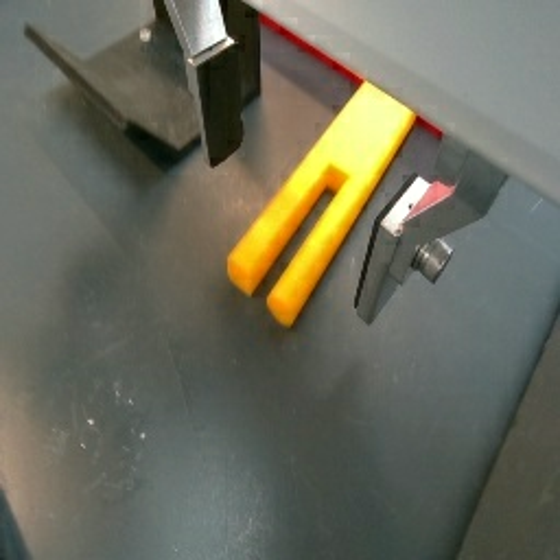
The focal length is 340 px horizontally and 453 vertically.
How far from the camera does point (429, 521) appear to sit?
0.129 meters

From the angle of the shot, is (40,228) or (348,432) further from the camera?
(40,228)

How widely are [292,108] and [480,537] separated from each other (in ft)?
0.696

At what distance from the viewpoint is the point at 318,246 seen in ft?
0.558

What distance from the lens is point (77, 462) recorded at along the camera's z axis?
0.140 metres

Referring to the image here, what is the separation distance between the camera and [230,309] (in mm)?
171

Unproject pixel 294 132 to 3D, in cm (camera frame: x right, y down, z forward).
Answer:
(1.4, -7.5, 23.2)

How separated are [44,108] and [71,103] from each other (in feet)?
0.061

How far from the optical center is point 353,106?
221 millimetres

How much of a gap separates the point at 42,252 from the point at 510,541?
0.233 metres

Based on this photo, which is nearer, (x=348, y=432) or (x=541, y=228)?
(x=348, y=432)

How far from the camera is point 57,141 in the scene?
231mm

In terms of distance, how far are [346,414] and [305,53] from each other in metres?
0.224

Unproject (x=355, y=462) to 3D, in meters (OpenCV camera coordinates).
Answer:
(0.034, 0.056, 0.139)

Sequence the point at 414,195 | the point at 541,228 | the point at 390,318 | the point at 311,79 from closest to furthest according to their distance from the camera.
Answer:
1. the point at 414,195
2. the point at 390,318
3. the point at 541,228
4. the point at 311,79

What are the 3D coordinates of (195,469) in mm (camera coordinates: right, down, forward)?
(-32, 58, 138)

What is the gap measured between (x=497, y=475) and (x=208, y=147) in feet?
0.496

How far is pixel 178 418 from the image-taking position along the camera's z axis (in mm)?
147

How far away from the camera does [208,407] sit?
0.149 meters

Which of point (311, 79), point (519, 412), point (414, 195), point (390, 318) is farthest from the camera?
point (311, 79)

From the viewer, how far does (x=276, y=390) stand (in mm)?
153

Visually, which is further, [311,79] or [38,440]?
[311,79]

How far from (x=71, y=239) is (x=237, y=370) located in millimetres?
115
